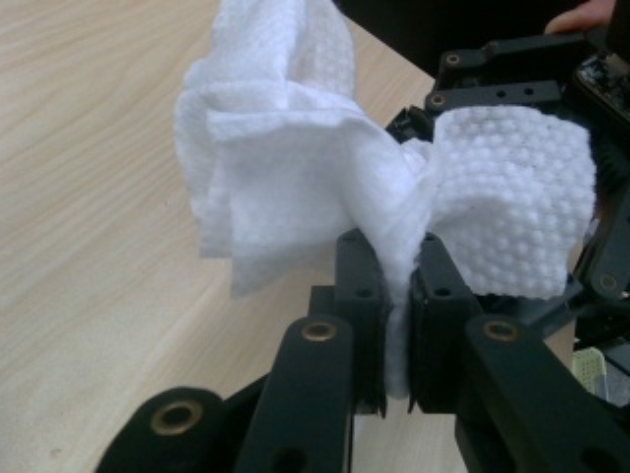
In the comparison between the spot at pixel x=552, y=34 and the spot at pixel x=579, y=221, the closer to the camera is the spot at pixel x=579, y=221.
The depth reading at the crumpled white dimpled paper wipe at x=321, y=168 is 3.9 in.
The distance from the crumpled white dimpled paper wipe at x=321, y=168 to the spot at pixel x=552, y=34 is 4.9 in.
